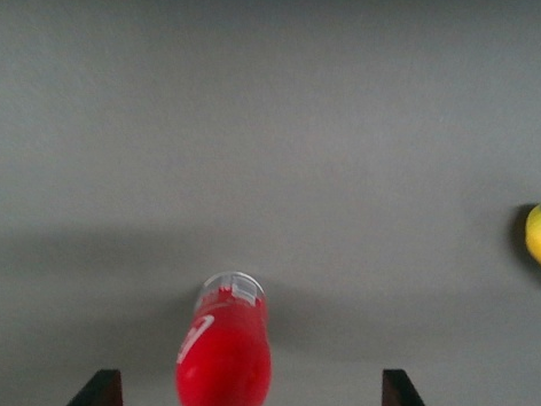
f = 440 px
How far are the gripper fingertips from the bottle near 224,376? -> 47 mm
